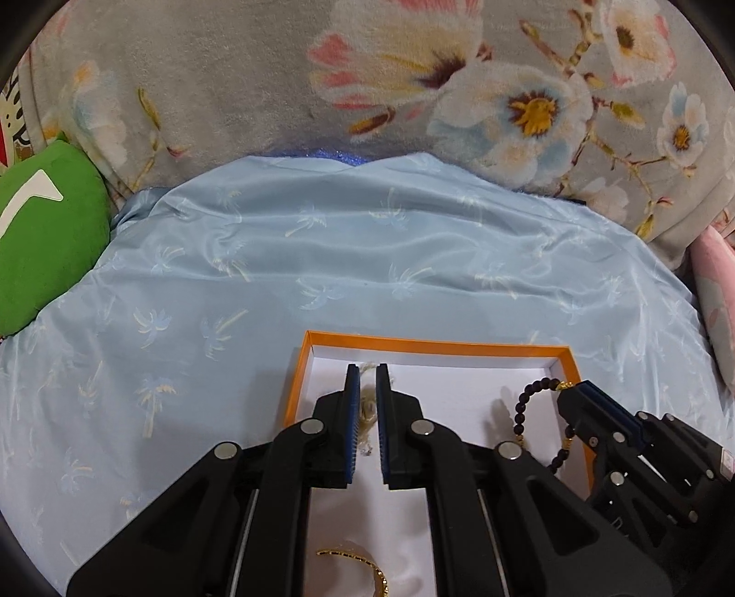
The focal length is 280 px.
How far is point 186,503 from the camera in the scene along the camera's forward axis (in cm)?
4.1

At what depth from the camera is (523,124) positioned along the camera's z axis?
25.3 cm

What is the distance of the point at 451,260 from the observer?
0.263 m

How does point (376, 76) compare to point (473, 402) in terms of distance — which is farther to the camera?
point (376, 76)

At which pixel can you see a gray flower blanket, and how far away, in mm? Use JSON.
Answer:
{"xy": [414, 77], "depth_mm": 229}

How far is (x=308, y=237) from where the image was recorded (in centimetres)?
27.0

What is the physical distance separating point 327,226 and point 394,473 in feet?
0.816

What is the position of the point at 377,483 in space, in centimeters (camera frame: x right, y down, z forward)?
(0.6, 11.3, 14.5)

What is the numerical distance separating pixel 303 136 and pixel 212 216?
0.144 m

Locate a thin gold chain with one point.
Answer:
(383,582)

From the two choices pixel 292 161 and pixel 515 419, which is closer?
pixel 515 419

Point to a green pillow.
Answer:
(41, 244)

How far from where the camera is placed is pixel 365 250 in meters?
0.265

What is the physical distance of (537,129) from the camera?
255mm

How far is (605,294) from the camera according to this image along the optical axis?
9.74 inches

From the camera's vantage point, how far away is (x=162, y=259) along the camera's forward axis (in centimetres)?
25.1

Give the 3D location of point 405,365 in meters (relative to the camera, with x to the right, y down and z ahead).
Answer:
(0.028, 0.049, 0.203)

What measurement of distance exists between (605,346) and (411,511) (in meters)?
0.248

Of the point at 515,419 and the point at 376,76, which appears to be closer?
the point at 515,419

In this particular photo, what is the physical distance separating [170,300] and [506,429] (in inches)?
12.28
